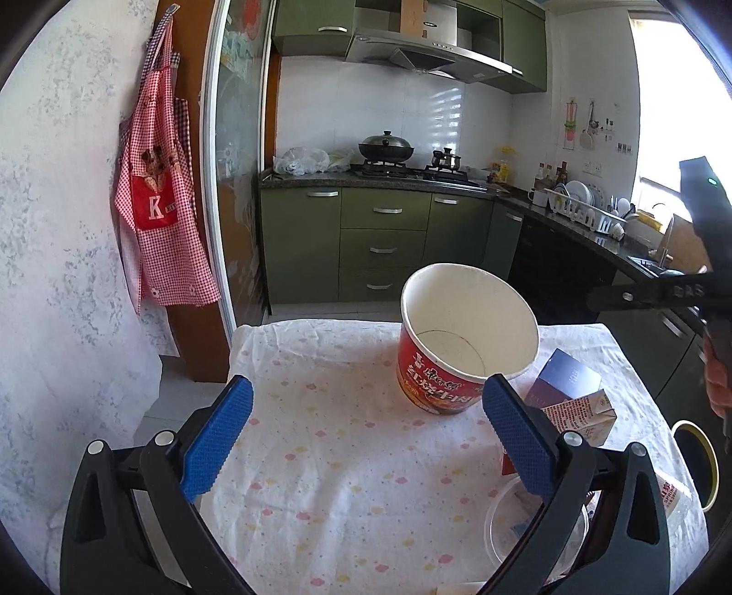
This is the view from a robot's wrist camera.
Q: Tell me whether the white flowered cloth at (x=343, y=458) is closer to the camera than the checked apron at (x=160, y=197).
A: yes
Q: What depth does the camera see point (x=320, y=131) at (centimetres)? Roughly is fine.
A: roughly 157 cm
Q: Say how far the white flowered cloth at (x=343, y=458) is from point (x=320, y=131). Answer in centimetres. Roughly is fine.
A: roughly 186 cm
